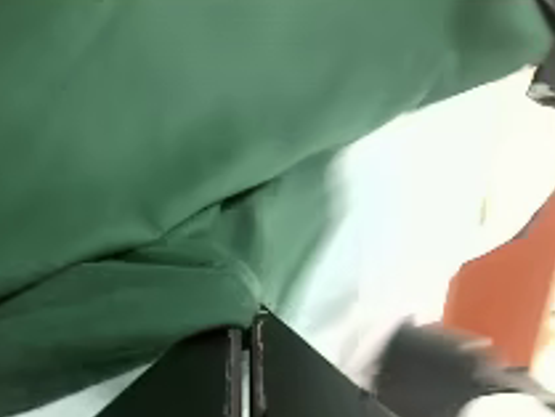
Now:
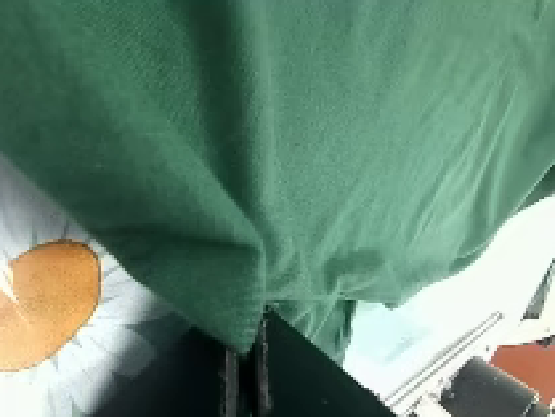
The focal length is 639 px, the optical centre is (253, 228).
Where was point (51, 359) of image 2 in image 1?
out of view
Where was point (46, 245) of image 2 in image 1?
out of view
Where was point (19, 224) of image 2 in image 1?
out of view
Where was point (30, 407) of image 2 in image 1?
out of view
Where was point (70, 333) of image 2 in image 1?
out of view
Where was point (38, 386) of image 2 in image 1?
out of view
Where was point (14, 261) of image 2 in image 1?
out of view
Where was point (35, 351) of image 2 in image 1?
out of view
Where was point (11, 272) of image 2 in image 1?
out of view
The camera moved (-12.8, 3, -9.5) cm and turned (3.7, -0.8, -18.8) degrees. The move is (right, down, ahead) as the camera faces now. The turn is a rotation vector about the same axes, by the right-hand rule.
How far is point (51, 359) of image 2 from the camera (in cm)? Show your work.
Same point in image 1: out of view, so can't triangulate
Depth ≈ 17.2 cm
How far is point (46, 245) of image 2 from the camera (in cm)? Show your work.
Same point in image 1: out of view, so can't triangulate
Depth ≈ 15.2 cm
